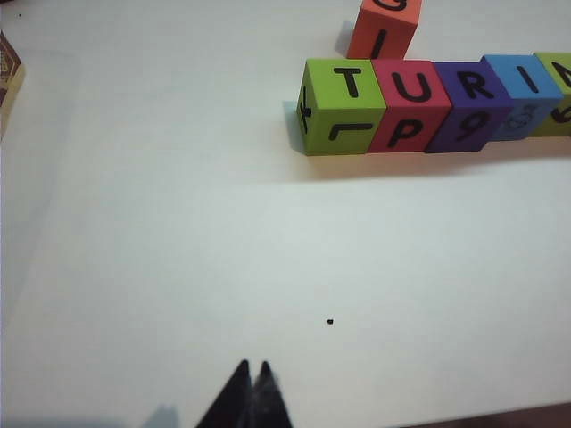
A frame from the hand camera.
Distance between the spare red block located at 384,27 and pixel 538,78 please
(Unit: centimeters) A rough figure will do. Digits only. 13
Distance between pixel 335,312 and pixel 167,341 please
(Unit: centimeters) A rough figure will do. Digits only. 10
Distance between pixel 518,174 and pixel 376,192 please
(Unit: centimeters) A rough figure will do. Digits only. 13
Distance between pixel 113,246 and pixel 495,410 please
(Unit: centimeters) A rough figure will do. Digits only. 25
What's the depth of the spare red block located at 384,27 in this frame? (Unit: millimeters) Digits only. 352
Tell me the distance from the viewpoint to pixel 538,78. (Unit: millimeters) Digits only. 325
